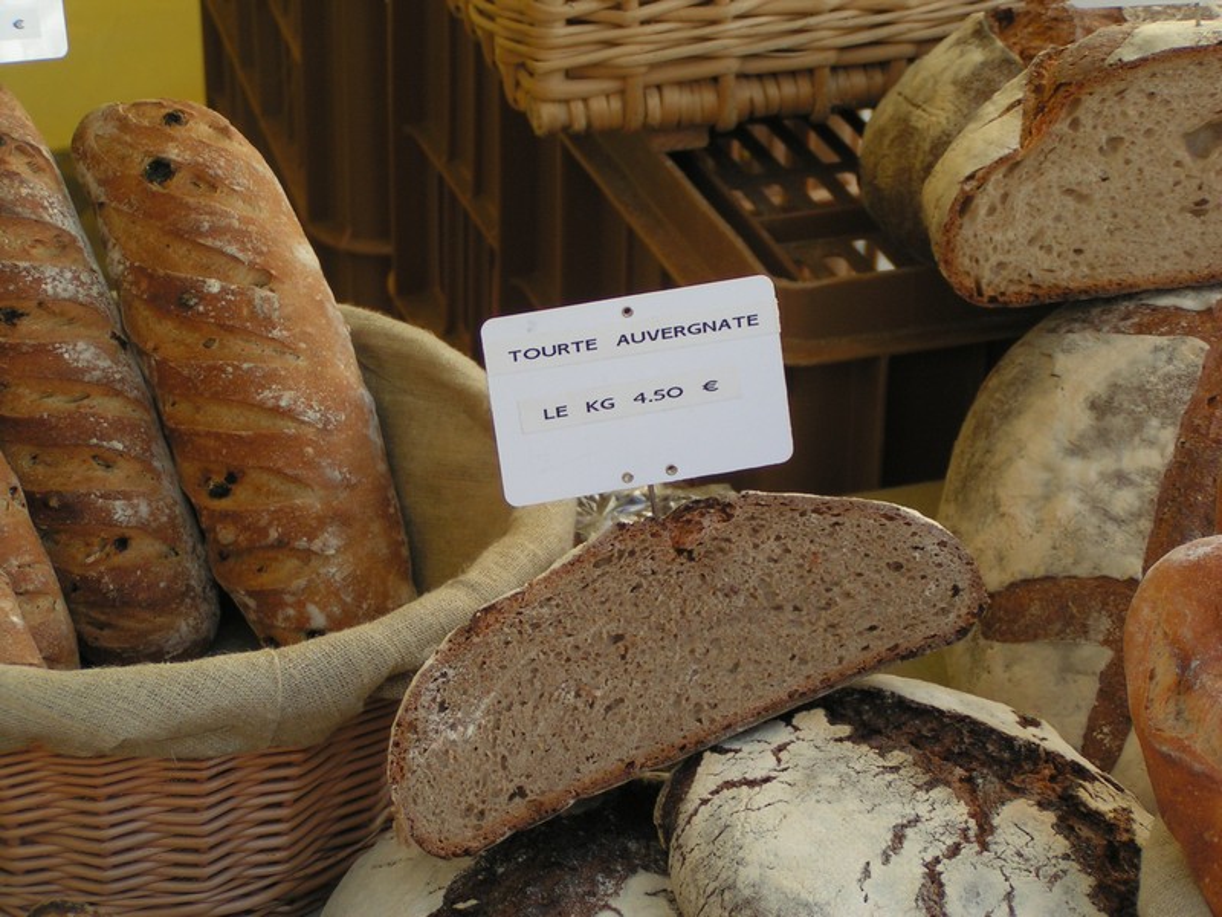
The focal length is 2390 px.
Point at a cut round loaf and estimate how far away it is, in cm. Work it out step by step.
Pixel: (665, 650)
Endpoints: (390, 769), (944, 531)
Size in pixels = sqrt((944 - 390)**2 + (769 - 531)**2) = 603 px
Actual size ~ 26.0 cm
Depth = focal length * actual size / size in pixels = 2390 * 26.0 / 603 = 103.1 cm
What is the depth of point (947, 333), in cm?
141.1
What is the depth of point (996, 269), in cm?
123.0
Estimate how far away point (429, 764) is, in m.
1.01
